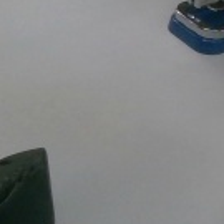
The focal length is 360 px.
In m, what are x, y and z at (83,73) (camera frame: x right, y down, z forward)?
(-0.017, -0.025, 0.251)

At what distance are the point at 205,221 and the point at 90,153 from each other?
71 millimetres

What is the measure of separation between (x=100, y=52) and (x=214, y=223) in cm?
15.6

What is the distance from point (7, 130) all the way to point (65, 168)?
0.046 m

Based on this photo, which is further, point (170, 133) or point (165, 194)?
point (170, 133)

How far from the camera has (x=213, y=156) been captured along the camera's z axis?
0.185 m

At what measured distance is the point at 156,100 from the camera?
0.224m

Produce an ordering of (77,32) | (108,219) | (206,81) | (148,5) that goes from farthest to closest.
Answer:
(148,5), (77,32), (206,81), (108,219)

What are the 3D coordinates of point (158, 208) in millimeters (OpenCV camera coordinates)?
(22, 45, 165)

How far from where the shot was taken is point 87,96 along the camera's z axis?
0.231 m

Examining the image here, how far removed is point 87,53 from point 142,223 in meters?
0.145

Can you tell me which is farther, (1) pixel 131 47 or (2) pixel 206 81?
(1) pixel 131 47

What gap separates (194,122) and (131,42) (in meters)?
0.097

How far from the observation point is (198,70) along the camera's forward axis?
24.3 cm

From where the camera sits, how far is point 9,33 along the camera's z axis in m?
0.297

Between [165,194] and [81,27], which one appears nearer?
[165,194]

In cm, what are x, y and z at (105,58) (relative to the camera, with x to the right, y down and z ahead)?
(-0.3, -3.7, 26.3)

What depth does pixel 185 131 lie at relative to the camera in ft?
0.659

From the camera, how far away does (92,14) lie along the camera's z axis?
0.313m

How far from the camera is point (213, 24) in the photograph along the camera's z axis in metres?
0.256

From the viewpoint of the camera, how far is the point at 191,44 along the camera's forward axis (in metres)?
0.262

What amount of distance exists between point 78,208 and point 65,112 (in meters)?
0.069

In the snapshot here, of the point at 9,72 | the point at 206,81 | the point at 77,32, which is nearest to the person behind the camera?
the point at 206,81
